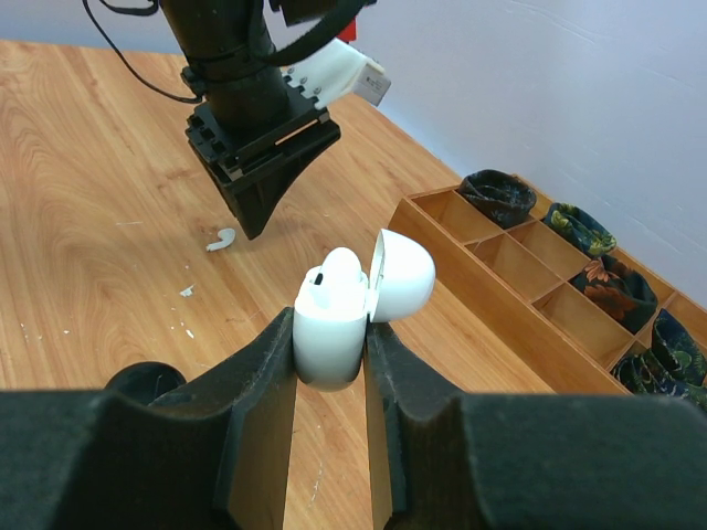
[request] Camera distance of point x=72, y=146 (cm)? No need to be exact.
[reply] 43
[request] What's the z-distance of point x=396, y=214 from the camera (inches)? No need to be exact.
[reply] 19
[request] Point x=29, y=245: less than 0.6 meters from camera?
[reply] yes
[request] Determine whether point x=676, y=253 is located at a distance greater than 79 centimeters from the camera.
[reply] no
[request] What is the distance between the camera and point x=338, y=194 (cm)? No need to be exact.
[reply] 53
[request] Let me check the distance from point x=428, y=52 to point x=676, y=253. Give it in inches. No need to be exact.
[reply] 19
